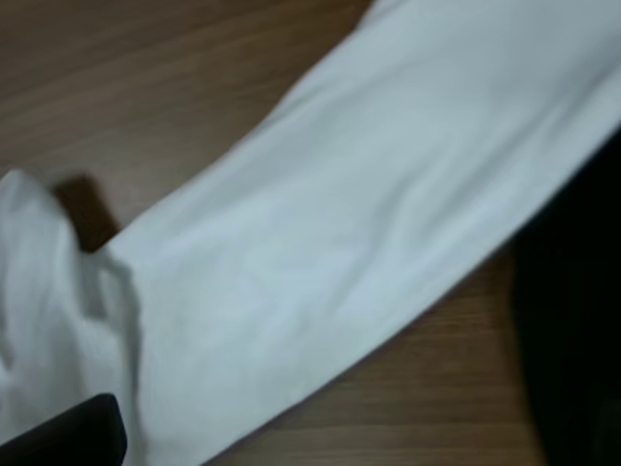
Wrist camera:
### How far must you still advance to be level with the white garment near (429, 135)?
5.3 in

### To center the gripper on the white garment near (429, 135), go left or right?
right

